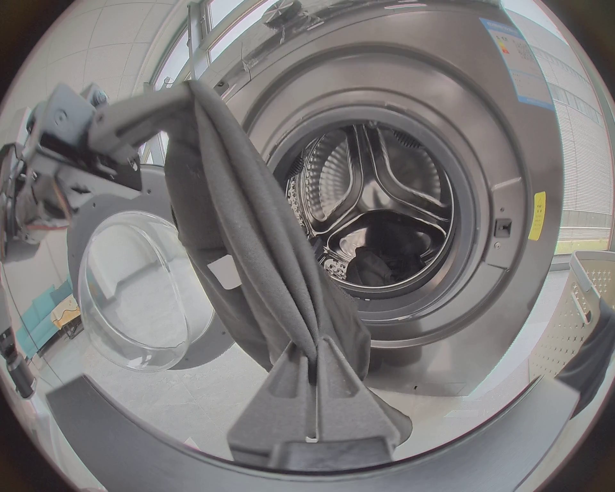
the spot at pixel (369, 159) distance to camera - 391 millimeters.
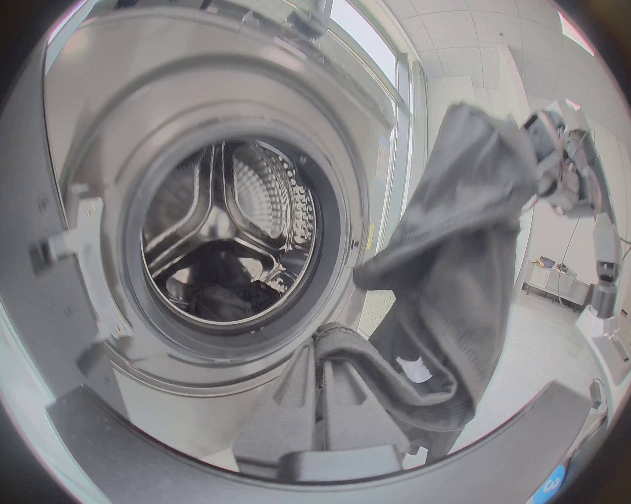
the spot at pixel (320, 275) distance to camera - 335 millimeters.
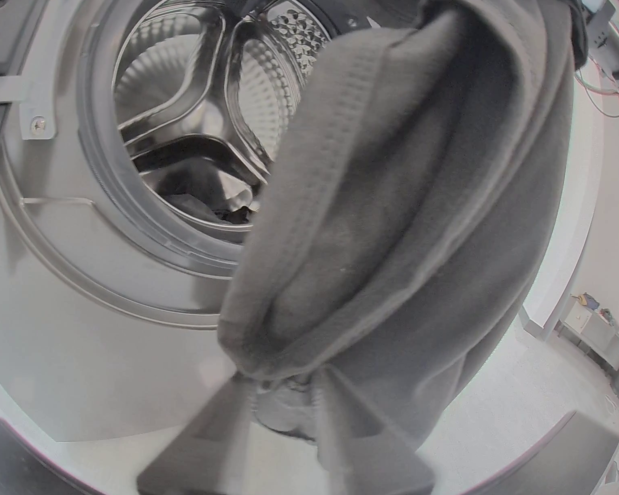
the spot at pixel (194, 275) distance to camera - 164 millimeters.
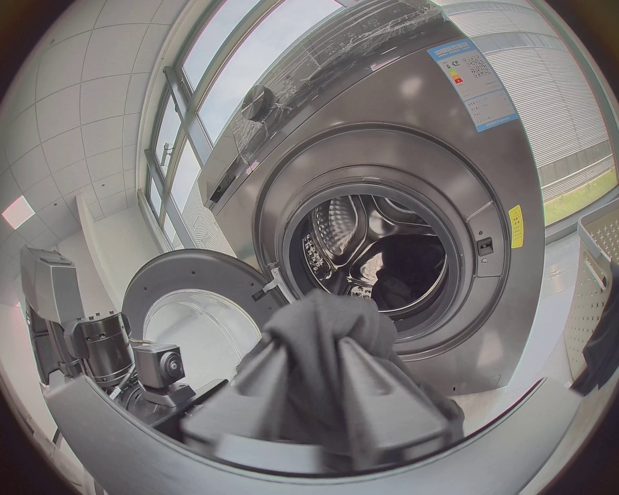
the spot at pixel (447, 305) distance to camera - 208 millimeters.
